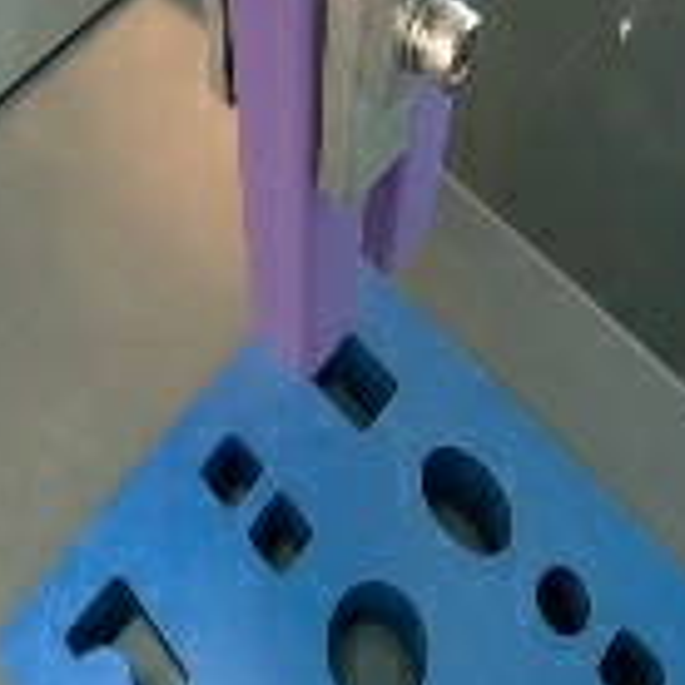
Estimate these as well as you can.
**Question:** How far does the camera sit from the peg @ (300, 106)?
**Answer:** About 13.4cm.

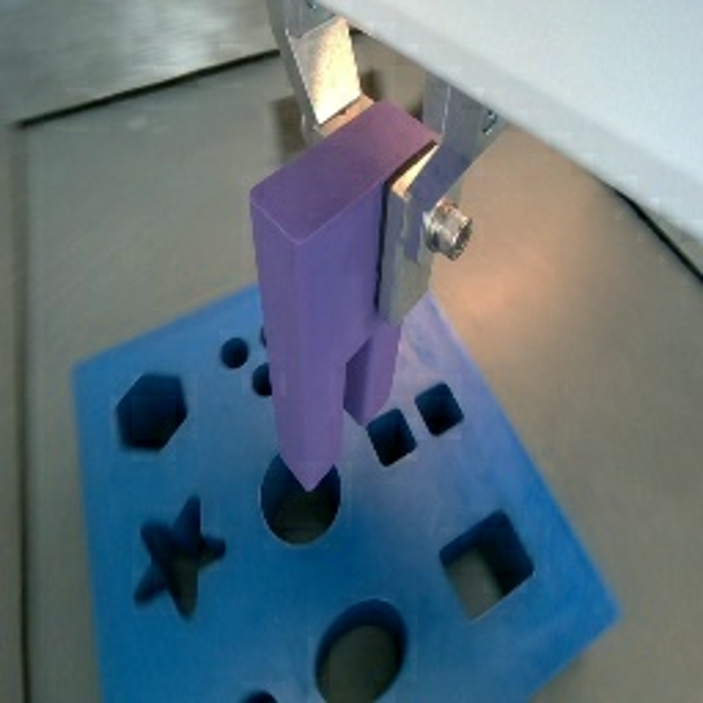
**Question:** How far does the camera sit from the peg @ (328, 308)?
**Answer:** About 12.7cm.

